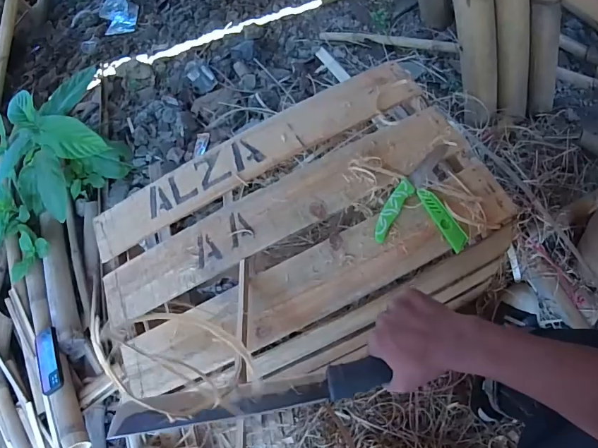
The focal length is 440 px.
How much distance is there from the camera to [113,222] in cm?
68.7

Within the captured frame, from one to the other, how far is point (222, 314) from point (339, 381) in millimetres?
200

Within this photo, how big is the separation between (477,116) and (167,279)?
82.6 cm

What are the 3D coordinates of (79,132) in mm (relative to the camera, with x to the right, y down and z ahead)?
(-564, -262, 1027)

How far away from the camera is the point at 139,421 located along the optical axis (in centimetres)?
46.1

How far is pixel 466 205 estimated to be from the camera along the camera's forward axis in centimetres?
55.0

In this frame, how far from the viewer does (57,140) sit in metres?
1.016

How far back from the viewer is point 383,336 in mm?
432

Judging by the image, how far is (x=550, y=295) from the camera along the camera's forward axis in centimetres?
76.4

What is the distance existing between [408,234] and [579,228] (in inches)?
19.47

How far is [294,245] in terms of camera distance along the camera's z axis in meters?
0.982

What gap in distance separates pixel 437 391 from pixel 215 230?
52.4 cm

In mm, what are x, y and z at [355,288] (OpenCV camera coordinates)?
(72, 81, 549)

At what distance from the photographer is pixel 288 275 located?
0.572 meters

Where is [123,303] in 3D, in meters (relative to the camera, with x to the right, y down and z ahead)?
(-0.265, 0.117, 0.611)

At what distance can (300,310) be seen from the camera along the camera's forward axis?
1.811 ft
